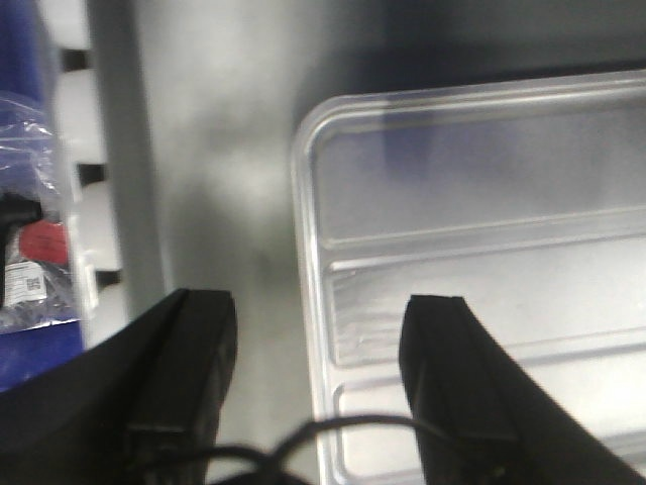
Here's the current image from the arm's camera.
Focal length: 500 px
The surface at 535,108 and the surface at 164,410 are 0.152 m apart.
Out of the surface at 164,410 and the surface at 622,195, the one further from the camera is the surface at 622,195.
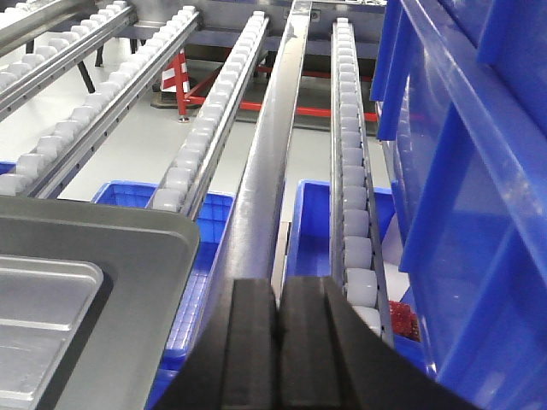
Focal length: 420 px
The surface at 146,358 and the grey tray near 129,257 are 0.090 m apart.
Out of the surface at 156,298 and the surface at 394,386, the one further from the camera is the surface at 156,298.
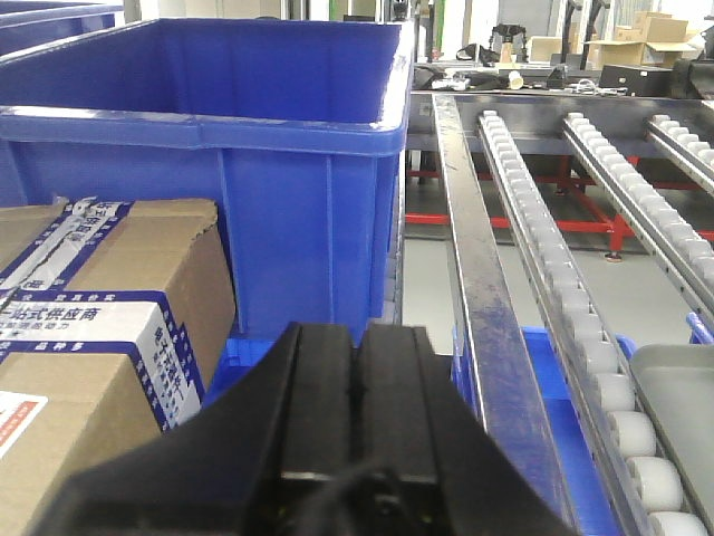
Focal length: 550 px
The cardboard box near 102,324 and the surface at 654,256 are 0.595 m apart.
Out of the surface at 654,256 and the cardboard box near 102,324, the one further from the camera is the surface at 654,256.
